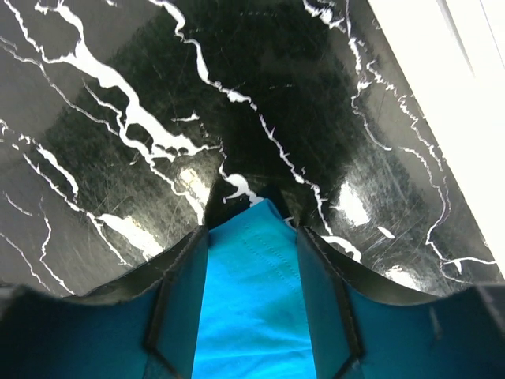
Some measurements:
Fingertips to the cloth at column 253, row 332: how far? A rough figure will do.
7 cm

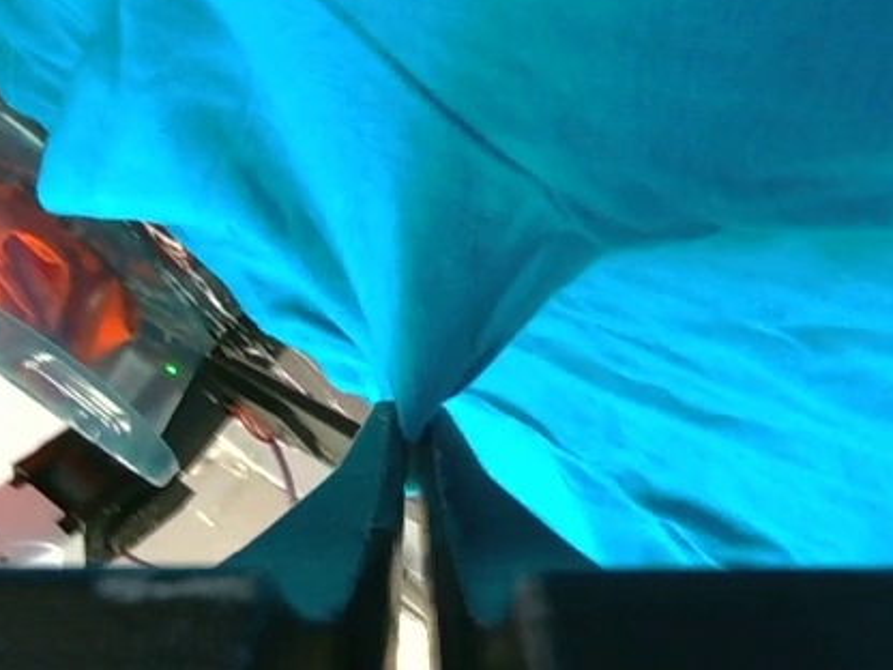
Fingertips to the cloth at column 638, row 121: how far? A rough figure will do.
6 cm

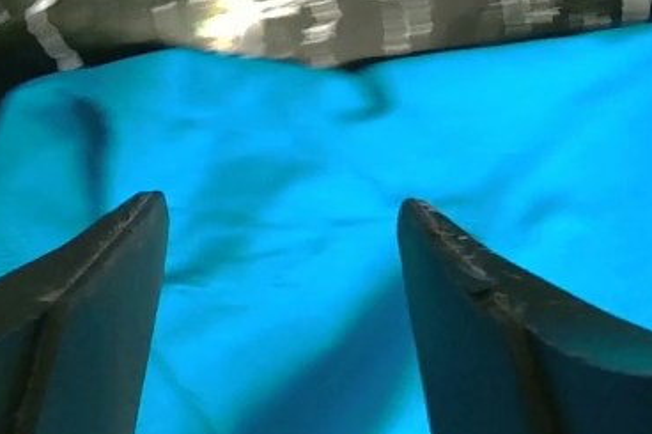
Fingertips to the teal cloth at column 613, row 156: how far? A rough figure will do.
31 cm

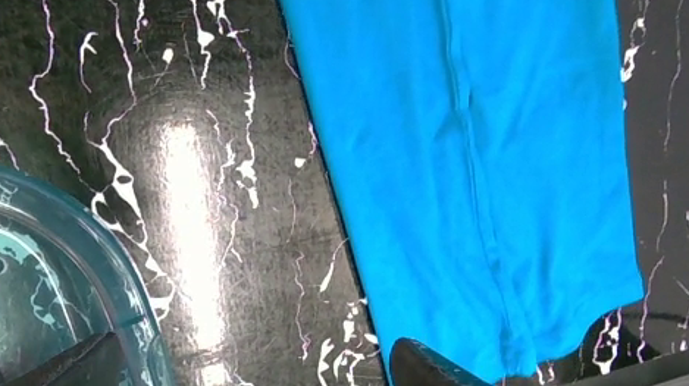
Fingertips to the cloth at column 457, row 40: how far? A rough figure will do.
26 cm

